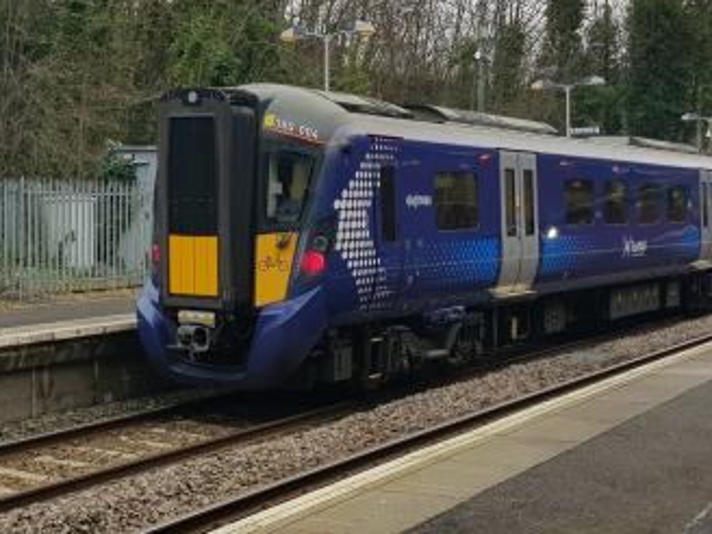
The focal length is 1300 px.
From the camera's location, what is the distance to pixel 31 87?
27.5 m

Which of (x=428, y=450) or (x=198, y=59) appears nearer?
(x=428, y=450)

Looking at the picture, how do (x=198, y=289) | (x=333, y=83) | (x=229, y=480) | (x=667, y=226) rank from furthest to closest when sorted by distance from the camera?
(x=333, y=83) → (x=667, y=226) → (x=198, y=289) → (x=229, y=480)

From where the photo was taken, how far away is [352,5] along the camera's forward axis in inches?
1716

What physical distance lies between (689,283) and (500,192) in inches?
401

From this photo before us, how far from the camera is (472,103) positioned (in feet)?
174

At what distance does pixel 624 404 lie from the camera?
42.7 ft

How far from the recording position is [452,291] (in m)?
15.4

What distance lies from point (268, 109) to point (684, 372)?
5918 mm

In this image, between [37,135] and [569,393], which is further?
[37,135]

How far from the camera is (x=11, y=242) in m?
25.2

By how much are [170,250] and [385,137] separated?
2574 mm

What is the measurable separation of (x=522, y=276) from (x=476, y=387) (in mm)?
2508

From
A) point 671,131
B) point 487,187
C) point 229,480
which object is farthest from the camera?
point 671,131

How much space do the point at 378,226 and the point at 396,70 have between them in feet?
114

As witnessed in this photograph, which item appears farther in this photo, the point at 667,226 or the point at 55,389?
the point at 667,226

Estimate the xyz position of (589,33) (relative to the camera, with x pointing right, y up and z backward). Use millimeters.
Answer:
(12450, 12532, -70826)

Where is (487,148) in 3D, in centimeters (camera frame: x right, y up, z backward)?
(161, 146, -1623)

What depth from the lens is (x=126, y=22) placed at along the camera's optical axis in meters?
31.4

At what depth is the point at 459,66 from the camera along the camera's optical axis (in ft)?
172

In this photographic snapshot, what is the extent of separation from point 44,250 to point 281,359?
1411cm

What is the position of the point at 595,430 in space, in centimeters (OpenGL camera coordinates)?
(208, -143, -1156)

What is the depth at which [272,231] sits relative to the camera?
12915mm
